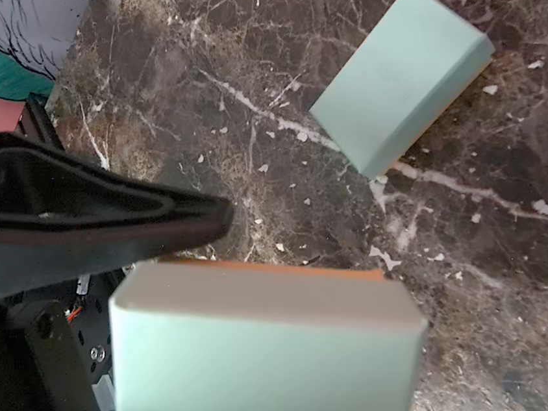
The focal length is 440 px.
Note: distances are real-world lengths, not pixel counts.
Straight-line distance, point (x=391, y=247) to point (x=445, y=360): 2.3 inches.
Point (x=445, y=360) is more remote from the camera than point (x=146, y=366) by 5.8 inches.
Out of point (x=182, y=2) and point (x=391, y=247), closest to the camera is point (x=391, y=247).
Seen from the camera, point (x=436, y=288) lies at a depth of 8.9 inches.
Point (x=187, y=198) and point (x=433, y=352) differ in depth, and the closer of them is point (x=187, y=198).
